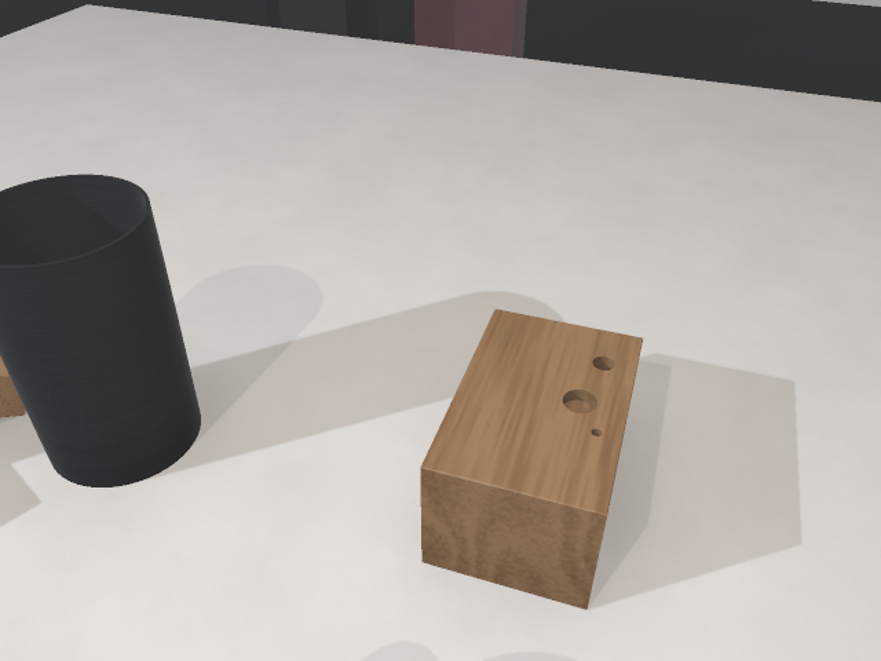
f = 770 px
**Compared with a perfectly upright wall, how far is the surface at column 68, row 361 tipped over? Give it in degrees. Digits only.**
1

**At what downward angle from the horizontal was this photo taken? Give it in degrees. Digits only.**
38

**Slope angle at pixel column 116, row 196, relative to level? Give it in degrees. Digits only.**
90

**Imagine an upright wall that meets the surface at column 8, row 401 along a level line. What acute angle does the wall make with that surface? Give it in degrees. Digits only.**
0

